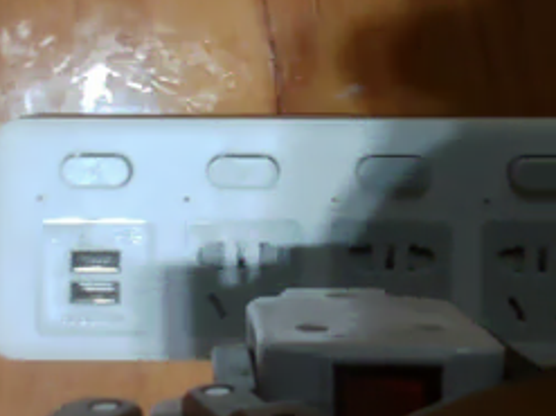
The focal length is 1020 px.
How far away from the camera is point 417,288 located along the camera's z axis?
29.4 centimetres

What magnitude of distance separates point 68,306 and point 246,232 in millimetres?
55

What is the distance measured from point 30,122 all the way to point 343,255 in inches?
3.81

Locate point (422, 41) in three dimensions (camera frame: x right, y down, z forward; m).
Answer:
(0.045, -0.052, 0.320)

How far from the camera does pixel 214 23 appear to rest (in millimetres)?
316

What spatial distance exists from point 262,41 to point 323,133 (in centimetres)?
4.5

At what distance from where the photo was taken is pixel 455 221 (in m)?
0.293

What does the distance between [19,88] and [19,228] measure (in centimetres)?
5.2

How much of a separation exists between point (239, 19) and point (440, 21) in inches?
2.45

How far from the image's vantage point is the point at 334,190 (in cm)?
29.1

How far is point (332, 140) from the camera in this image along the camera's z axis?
0.290 metres

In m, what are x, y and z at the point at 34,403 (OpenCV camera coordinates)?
(-0.077, 0.062, 0.321)

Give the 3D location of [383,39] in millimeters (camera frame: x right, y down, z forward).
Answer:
(33, -53, 319)

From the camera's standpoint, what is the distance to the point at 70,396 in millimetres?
322

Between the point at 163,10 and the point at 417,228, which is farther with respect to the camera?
the point at 163,10

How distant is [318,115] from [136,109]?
57 mm

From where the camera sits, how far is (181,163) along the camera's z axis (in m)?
0.287

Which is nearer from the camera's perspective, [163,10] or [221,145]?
[221,145]

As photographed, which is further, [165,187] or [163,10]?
[163,10]

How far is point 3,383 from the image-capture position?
320mm

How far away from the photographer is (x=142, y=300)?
0.952 ft
